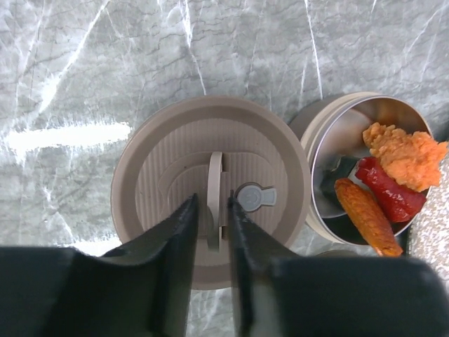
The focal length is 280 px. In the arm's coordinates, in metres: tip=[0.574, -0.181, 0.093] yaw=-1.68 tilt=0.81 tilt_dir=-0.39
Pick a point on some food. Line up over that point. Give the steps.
Food: pixel (360, 206)
Where the gripper would land: (212, 202)
Offset right in the image ≈ 0.112 m
Offset up in the image ≈ -0.013 m
Image right, in the arm's axes = (cos(yaw), sin(yaw)) = (cos(-1.68), sin(-1.68)) = (-0.109, -0.994)
Image up, in the arm's axes = (-sin(yaw), cos(yaw)) = (0.994, -0.109)
Move = offset right × image right + offset up × image up = 0.112 × (-0.109, -0.994) + (-0.013) × (0.994, -0.109) = (-0.025, -0.110) m
Goal = tip + move = (0.574, -0.181) + (-0.025, -0.110) = (0.549, -0.291) m
Distance to move = √((-0.025)² + (-0.110)²) = 0.113 m
Already lined up (within 0.02 m)? 0.113 ≥ 0.02, so no
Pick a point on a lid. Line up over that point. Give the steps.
Lid: pixel (209, 147)
Where the gripper would land: (212, 202)
Offset right in the image ≈ 0.000 m
Offset up in the image ≈ 0.029 m
Image right, in the arm's axes = (cos(yaw), sin(yaw)) = (cos(-1.68), sin(-1.68)) = (-0.109, -0.994)
Image up, in the arm's axes = (-sin(yaw), cos(yaw)) = (0.994, -0.109)
Move = offset right × image right + offset up × image up = 0.000 × (-0.109, -0.994) + 0.029 × (0.994, -0.109) = (0.029, -0.003) m
Goal = tip + move = (0.574, -0.181) + (0.029, -0.003) = (0.603, -0.184) m
Distance to move = √(0.029² + (-0.003)²) = 0.029 m
Already lined up (within 0.02 m)? 0.029 ≥ 0.02, so no
